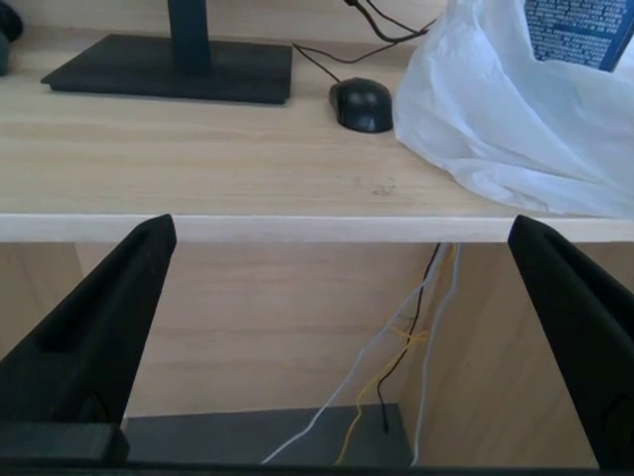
Which one is less deep in the scene, point (x=576, y=336) or the table @ (x=156, y=158)?
=> Point (x=576, y=336)
Looking at this photo, what's the depth of point (x=357, y=266)?
=> About 898 millimetres
What's the straight distance from the table @ (x=156, y=158) over to point (x=398, y=361)?
=> About 913 millimetres
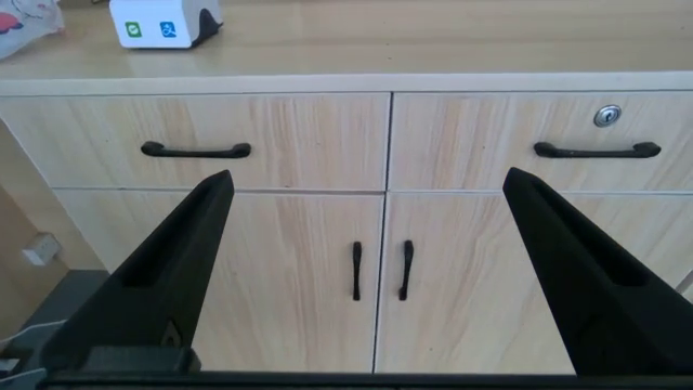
Which one is less deep in the scene, the cupboard doors @ (x=478, y=282) or the drawers @ (x=271, y=141)?
=> The drawers
Looking at this photo, what's the depth of point (x=72, y=352)?
=> About 60 millimetres
What's the straight distance from the drawers @ (x=271, y=141) over to the cupboard doors @ (x=478, y=282)?
=> About 400 millimetres
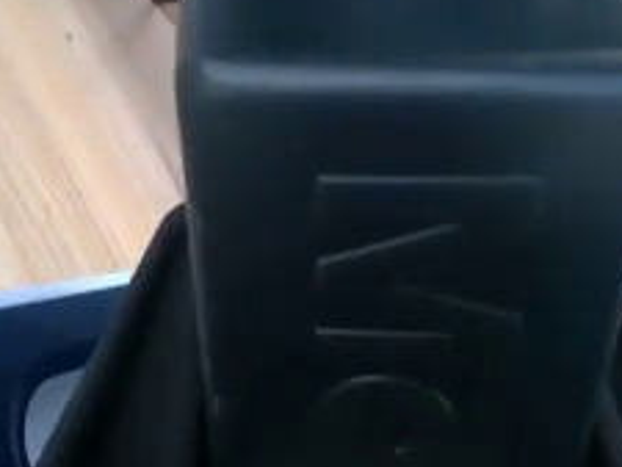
Looking at this photo, what's the depth of point (x=449, y=305)?
=> About 67 millimetres
What's the straight distance from point (x=515, y=418) over to point (x=341, y=346)?
=> About 16 millimetres
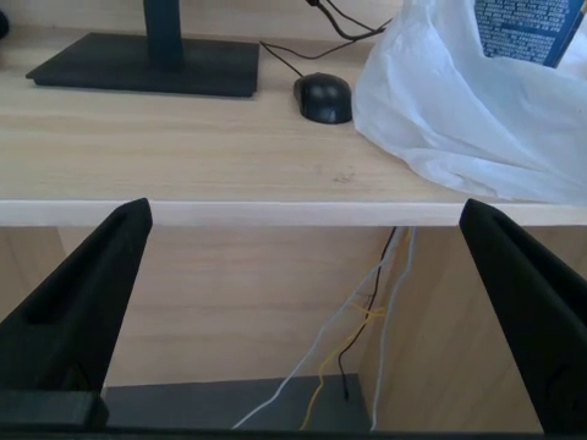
Looking at this photo, what's the depth of the bag @ (x=525, y=110)?
=> About 253 millimetres
What's the straight distance from point (x=201, y=377) over to point (x=404, y=152)?
=> About 1043 millimetres
